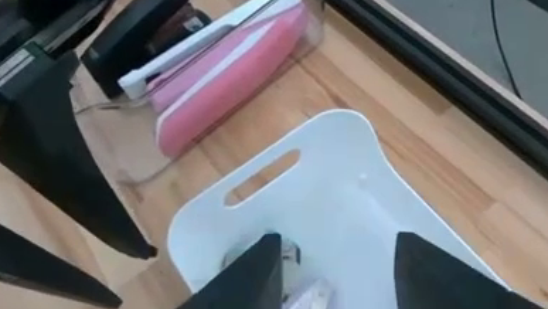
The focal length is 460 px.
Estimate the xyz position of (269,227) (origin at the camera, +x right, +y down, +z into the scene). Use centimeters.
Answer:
(-0.3, 5.3, 33.3)

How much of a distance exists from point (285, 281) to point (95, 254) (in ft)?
0.501

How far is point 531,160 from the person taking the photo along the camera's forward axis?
324 mm

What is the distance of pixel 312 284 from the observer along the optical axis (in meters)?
0.301

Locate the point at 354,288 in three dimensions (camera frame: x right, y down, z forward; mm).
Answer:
(54, 89, 300)

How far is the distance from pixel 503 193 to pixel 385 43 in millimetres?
163

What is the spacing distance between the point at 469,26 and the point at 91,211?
1.570m

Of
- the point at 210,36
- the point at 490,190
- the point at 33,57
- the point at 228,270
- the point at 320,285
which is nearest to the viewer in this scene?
the point at 228,270

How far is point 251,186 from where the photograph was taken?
0.326m

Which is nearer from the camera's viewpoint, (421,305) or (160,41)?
(421,305)

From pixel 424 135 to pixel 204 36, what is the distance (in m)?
0.202

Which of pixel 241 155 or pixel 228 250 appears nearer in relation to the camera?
pixel 228 250

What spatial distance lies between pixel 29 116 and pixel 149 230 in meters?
0.216

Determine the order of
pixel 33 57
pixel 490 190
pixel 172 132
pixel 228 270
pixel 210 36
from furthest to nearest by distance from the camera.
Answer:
pixel 210 36 > pixel 172 132 > pixel 490 190 > pixel 33 57 > pixel 228 270

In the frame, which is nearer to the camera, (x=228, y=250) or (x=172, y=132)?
(x=228, y=250)

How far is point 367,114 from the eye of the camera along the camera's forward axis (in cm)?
37.4

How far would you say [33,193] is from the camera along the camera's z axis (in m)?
0.395

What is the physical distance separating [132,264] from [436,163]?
23.9 centimetres

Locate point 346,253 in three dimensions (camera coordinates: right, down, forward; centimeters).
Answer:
(5.0, 6.8, 31.4)

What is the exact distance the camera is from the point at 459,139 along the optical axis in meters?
0.346

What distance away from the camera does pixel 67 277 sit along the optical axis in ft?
0.517

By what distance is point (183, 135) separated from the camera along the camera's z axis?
14.81 inches

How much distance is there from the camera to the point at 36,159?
0.541ft
